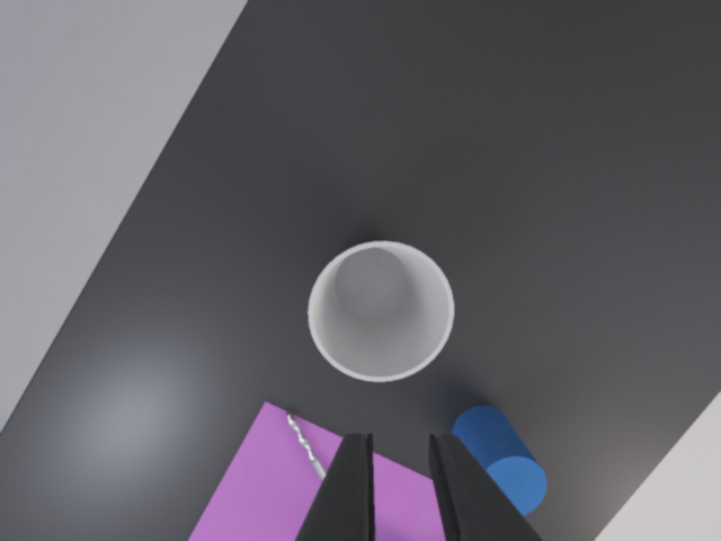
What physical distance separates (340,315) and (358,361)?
0.170 ft

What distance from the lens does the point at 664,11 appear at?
344mm

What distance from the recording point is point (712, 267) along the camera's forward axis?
389 millimetres

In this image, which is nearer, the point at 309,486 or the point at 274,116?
the point at 274,116

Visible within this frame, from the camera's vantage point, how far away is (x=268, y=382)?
388mm

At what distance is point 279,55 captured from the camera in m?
0.34

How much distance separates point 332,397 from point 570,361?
204mm

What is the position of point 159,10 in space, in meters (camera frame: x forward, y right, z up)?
(0.982, -0.421, 0.543)

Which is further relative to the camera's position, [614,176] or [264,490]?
[264,490]

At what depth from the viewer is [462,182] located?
1.187 ft

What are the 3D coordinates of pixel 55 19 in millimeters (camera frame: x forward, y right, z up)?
(974, -633, 520)

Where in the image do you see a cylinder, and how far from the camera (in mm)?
(503, 455), 334 mm

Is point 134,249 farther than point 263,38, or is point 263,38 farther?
point 134,249

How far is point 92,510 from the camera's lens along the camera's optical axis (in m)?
0.40

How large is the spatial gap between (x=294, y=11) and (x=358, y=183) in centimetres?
12.7

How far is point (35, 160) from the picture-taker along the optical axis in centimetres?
103.0

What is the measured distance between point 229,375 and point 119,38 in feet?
3.03

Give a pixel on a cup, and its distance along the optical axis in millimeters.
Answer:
(381, 311), 376 millimeters

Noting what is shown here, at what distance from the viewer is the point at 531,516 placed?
1.410 feet
